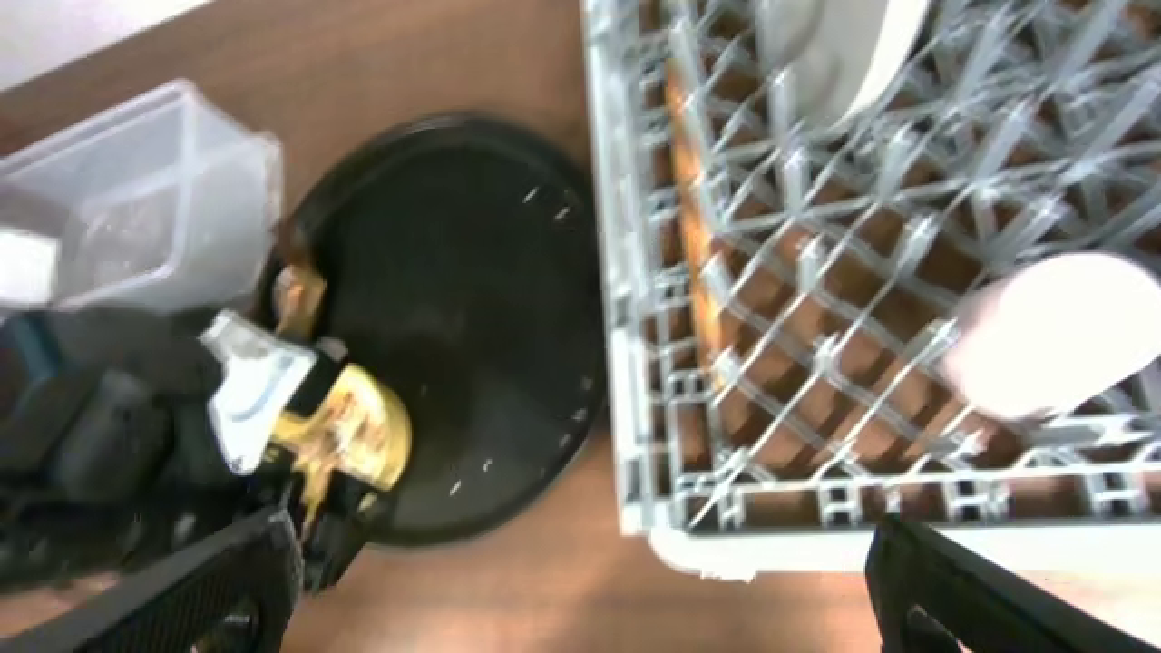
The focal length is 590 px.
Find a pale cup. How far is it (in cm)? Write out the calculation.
Position in the image: (1063, 336)
Endpoints: (1019, 273), (1091, 396)
Size in the image = sqrt((1091 - 1019)^2 + (396 - 273)^2) = 143 px
Actual size: about 6.0 cm
Depth = focal length * actual size / size in the image = 590 * 6.0 / 143 = 24.8 cm
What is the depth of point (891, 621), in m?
0.088
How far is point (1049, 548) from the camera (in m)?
0.296
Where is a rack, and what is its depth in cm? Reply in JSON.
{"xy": [610, 272], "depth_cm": 33.6}
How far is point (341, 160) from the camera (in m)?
0.548
